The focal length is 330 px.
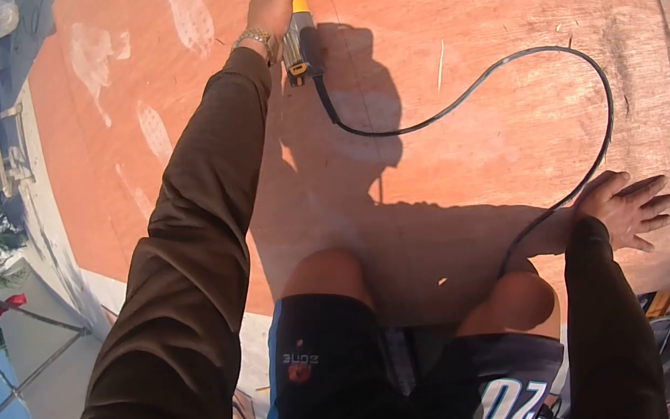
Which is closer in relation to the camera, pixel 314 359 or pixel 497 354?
pixel 497 354

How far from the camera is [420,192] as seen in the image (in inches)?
19.63

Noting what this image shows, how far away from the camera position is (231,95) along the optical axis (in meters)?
0.318

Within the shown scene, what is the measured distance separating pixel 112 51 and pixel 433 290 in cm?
100.0

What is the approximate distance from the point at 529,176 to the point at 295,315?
40.2cm

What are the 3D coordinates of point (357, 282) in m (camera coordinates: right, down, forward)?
(0.035, 0.118, 0.528)

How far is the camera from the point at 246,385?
106.6 centimetres

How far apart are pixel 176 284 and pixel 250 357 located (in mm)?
908

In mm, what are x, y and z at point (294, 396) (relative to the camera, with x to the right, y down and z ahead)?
(-59, 275, 430)

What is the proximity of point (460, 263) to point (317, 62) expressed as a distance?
1.287 feet

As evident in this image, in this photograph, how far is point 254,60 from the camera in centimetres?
35.0

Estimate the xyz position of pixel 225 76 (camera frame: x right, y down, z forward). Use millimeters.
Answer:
(-123, -145, 333)

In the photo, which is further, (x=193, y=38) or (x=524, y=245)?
(x=193, y=38)

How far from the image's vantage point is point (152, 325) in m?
0.188

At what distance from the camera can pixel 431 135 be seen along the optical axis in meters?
0.454

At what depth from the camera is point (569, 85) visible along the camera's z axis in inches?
13.79

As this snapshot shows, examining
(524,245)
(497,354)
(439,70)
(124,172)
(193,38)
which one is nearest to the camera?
(497,354)

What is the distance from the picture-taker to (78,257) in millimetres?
1500

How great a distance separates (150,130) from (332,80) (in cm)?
55.2

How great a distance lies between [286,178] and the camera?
588 mm

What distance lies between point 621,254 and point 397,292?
414 millimetres

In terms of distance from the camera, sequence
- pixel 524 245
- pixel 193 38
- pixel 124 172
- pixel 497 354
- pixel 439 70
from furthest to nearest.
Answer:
1. pixel 124 172
2. pixel 193 38
3. pixel 524 245
4. pixel 439 70
5. pixel 497 354

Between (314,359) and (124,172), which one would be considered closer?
(314,359)
